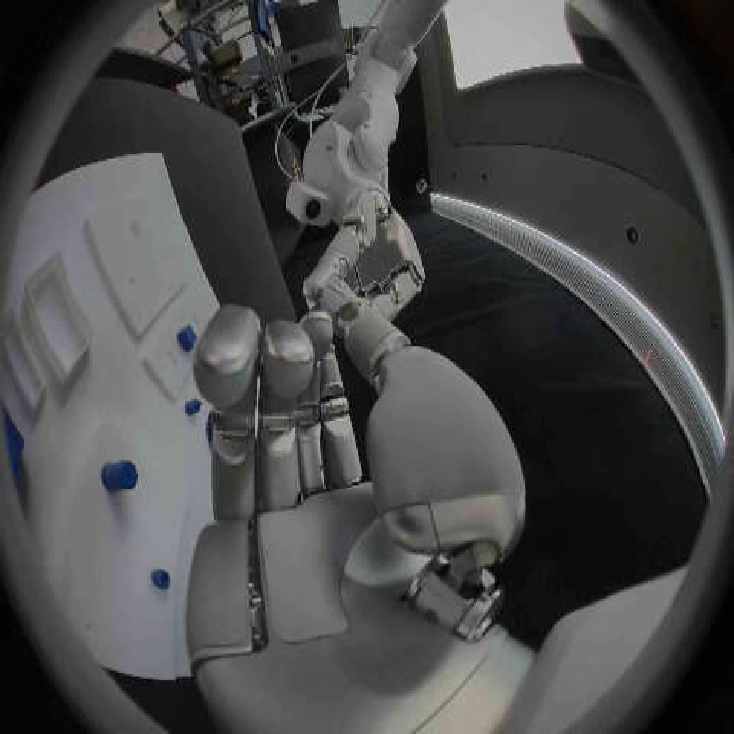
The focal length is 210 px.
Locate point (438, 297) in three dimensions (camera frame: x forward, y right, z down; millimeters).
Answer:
(1293, 515, -368)

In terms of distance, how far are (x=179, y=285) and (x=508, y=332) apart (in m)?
1.296

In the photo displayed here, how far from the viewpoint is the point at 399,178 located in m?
2.440

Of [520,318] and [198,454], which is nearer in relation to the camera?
[198,454]

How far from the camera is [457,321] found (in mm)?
1106

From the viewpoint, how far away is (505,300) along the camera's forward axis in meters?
1.123

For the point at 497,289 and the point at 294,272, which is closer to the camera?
the point at 497,289

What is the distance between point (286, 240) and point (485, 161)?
6.526 feet

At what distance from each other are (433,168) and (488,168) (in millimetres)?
1122

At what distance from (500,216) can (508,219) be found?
0.112m

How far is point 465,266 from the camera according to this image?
147.6 centimetres

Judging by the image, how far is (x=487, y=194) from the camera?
1.643 metres

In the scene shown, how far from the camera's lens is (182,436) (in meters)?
0.170

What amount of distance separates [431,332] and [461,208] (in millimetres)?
1981

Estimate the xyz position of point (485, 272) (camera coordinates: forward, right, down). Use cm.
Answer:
(137.0, 96.8, -58.0)

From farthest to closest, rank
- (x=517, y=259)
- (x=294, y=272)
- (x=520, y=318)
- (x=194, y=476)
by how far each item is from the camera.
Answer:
(x=294, y=272), (x=517, y=259), (x=520, y=318), (x=194, y=476)

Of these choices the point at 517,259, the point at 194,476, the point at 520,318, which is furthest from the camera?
the point at 517,259

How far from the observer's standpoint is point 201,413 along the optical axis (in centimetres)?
20.7

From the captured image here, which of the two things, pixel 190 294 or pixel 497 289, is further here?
pixel 497 289

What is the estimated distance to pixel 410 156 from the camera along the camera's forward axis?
2.290 meters

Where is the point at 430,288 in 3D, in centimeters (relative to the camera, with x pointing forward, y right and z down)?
(137.9, 49.4, -44.4)

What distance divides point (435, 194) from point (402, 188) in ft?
1.618

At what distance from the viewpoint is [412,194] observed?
262.1 cm
